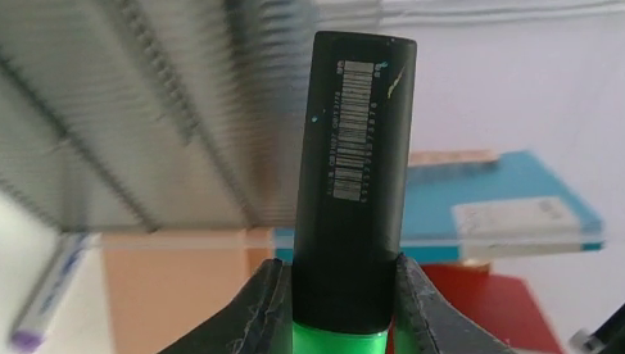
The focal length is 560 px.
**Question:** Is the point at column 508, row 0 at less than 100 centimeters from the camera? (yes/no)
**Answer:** Yes

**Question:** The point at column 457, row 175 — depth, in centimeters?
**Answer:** Depth: 49.7 centimeters.

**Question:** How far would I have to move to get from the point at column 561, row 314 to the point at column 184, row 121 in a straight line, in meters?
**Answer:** My estimate is 0.699 meters.

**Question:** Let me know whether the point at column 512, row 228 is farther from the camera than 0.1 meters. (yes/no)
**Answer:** Yes

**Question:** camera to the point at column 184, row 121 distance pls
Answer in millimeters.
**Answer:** The camera is 208 millimeters from the point at column 184, row 121.

